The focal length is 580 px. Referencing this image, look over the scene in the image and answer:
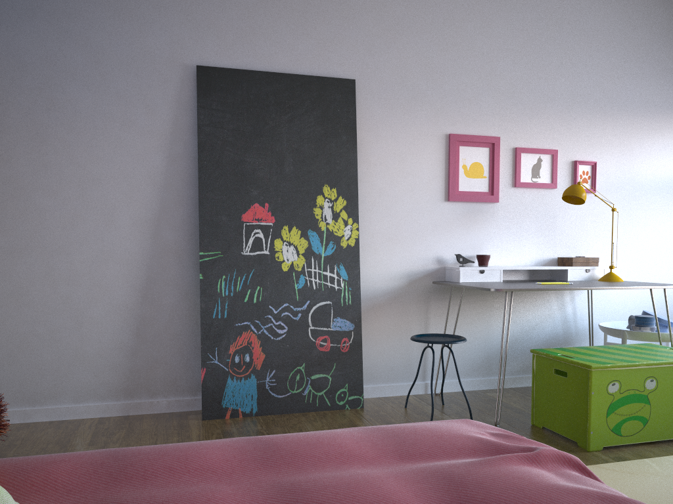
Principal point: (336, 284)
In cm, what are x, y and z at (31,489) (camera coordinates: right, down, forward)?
(-62, 42, 119)

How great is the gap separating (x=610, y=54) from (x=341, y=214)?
7.73 ft

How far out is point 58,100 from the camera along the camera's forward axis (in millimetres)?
3168

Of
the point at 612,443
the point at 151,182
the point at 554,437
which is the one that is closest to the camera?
the point at 612,443

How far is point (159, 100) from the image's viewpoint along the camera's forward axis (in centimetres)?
331

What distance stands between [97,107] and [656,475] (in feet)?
10.9

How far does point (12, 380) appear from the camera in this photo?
3.18 m

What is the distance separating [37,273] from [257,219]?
1241mm

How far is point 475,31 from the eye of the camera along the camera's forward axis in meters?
3.84

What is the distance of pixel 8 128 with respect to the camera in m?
3.11

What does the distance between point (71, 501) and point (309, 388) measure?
2.33 m

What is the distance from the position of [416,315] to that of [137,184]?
1909 millimetres

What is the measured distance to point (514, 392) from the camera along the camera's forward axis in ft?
12.9

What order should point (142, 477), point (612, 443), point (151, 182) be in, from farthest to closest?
point (151, 182), point (612, 443), point (142, 477)

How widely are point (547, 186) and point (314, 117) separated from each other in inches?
67.6

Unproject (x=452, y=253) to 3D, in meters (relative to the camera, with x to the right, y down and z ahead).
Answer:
(0.77, -0.20, 3.89)

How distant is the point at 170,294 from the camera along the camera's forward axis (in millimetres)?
3391

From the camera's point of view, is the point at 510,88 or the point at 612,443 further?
the point at 510,88

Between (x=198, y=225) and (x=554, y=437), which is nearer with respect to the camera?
(x=554, y=437)

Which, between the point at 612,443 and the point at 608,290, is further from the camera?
the point at 608,290

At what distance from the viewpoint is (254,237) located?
3.38 meters

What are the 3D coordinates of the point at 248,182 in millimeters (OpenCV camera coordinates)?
(-510, -589, 3384)

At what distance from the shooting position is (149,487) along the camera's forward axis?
3.95ft
